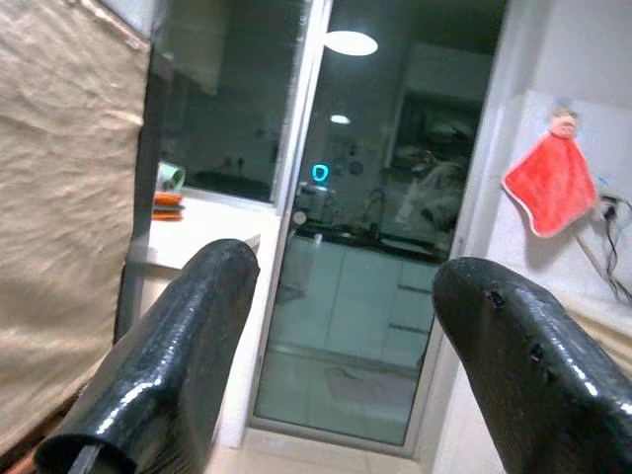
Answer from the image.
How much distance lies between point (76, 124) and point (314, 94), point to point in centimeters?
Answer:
In the real scene, point (76, 124) and point (314, 94) are separated by 88.5 cm, point to point.
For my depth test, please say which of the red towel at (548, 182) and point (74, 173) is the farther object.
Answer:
Looking at the red towel at (548, 182) and point (74, 173), the one further back is the red towel at (548, 182).
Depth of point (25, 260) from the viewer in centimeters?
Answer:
The camera is separated from point (25, 260) by 34.6 cm.
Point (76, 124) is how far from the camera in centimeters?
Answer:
Point (76, 124) sits 37.6 cm from the camera.
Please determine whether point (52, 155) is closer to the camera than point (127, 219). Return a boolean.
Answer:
true
